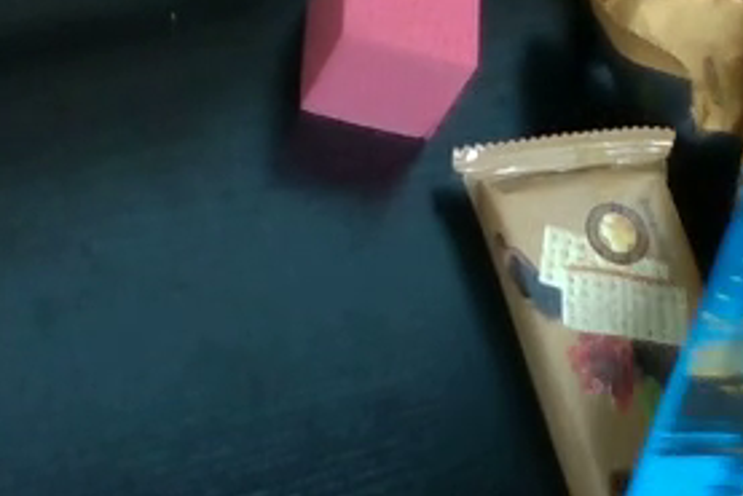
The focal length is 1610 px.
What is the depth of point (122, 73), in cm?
41.4
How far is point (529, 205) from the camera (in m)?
0.425
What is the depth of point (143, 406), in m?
0.382
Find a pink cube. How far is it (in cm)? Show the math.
Position in the image: (392, 20)
Edge pixels: (309, 5), (478, 47)
Size in pixels = √((478 − 309)² + (47 − 5)²) = 174 px
True size ≈ 4.7 cm
Depth = focal length × true size ÷ size in pixels = 1610 × 4.7 ÷ 174 = 43.5 cm
